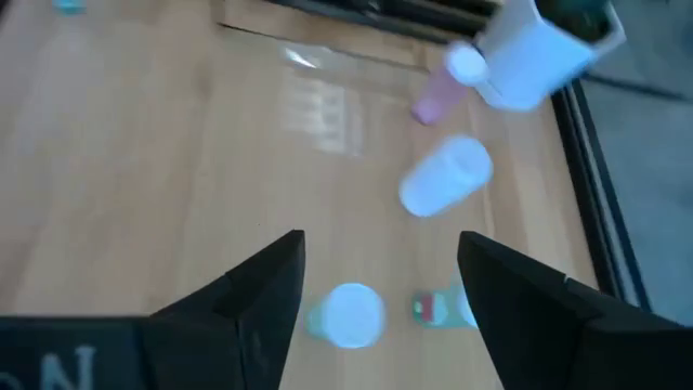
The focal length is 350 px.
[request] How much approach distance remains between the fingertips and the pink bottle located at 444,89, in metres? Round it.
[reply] 0.15 metres
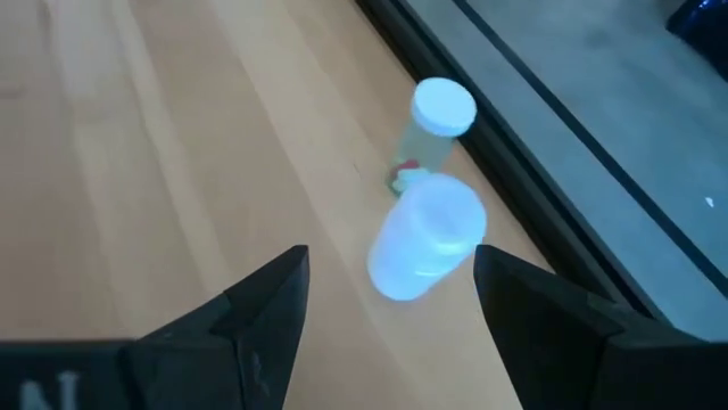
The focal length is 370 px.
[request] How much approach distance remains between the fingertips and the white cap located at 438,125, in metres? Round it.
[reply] 0.05 metres
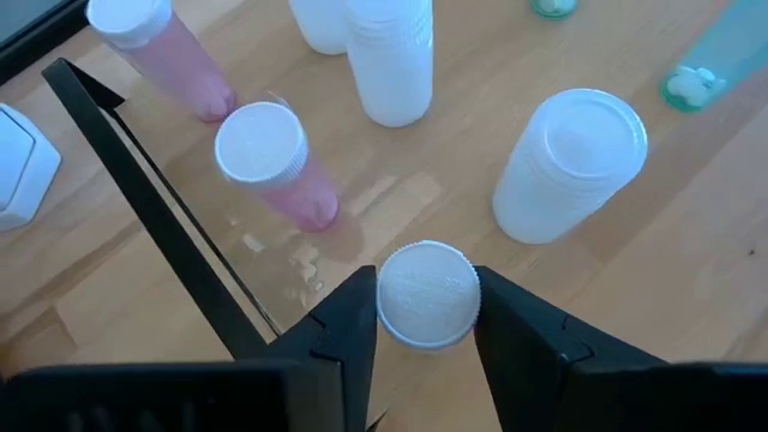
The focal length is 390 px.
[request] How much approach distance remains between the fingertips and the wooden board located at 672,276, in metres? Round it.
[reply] 0.16 metres
